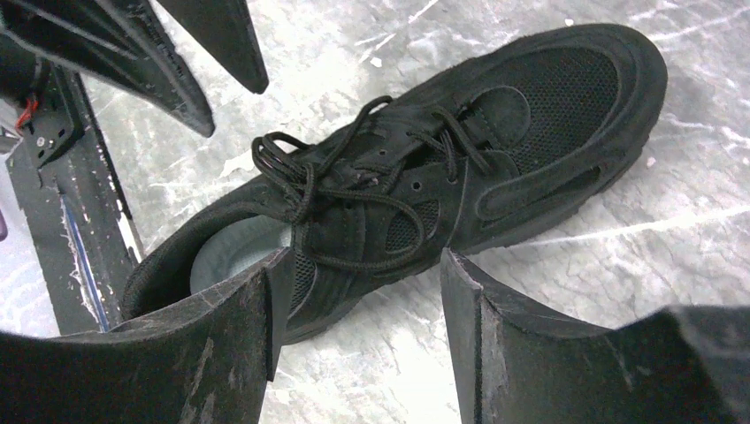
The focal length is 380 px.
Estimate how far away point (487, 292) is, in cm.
9.4
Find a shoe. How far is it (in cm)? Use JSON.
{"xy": [459, 168], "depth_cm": 16.6}
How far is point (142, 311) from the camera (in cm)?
17.3
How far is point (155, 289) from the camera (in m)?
0.17
